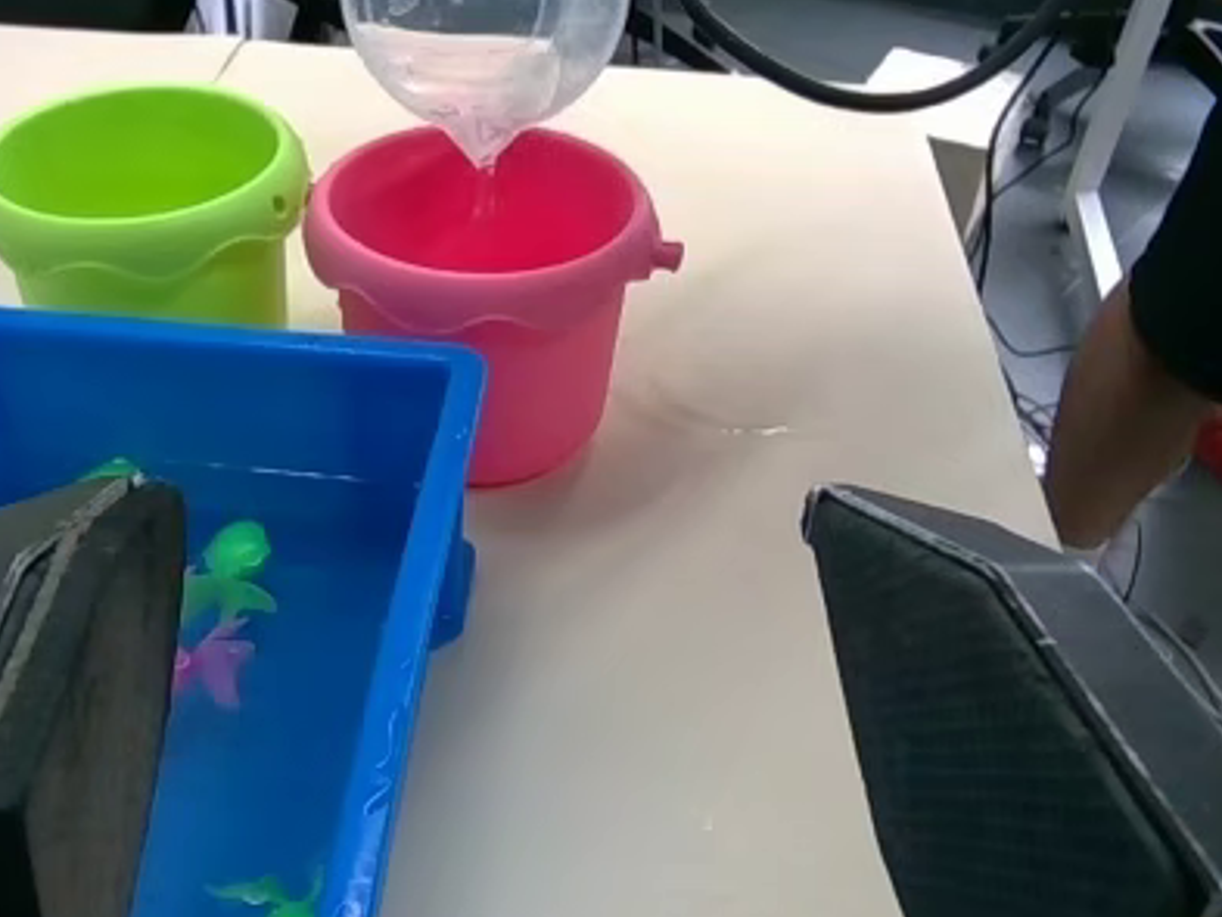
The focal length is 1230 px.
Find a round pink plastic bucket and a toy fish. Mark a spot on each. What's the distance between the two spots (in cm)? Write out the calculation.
Round pink plastic bucket: at (508, 244), depth ≈ 47.3 cm
Toy fish: at (209, 663), depth ≈ 34.9 cm
Difference across the image ≈ 16.6 cm
Depth difference = 47.3 − 34.9 = 12.4 cm
Distance = √(difference across the image² + depth difference²) = √(16.6² + 12.4²) = 20.7 cm
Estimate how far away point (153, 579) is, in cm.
8.5
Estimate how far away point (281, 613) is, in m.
0.366
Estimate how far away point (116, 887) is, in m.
0.074
